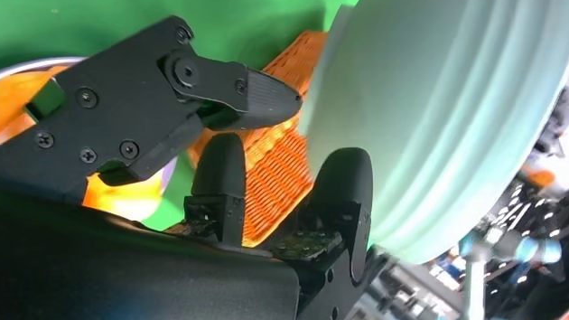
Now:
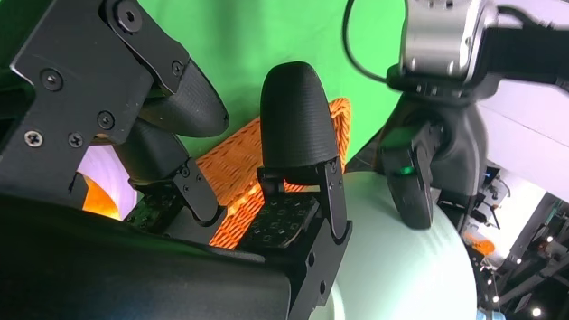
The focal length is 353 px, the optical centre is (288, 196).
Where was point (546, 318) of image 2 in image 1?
out of view
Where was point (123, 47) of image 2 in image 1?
on the gripper
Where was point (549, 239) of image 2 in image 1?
out of view
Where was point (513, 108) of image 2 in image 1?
out of view
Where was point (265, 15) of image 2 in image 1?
out of view
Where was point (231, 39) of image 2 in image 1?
out of view
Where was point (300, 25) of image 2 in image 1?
out of view
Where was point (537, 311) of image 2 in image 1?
out of view
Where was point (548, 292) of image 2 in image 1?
out of view
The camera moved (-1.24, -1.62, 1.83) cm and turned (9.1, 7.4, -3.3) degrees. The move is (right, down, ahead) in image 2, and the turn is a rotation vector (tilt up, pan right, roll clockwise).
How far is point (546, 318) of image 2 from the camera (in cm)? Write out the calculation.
Match in image 1: out of view, so can't triangulate
Depth: about 438.0 cm
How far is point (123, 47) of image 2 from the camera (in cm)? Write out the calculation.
Match in image 1: it moves with the camera, so can't triangulate
Depth: about 6.9 cm
